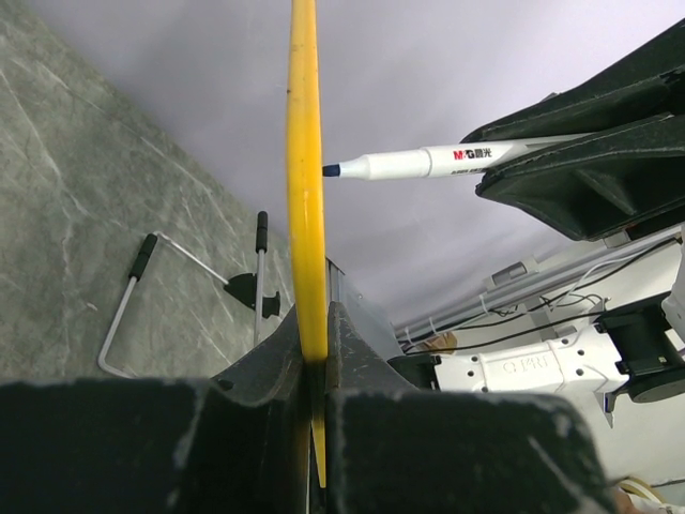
Q1. Tell me if point (420, 151) is nearer to the camera than 0.06 metres.
1) Yes 2) No
A1. 2

Q2. Please report the distance between the lens and point (177, 266).
1) 0.425 metres 2) 0.223 metres
A2. 1

Q3. Depth estimate for point (122, 356), please.
1) 0.165 metres 2) 0.330 metres 3) 0.658 metres
A3. 2

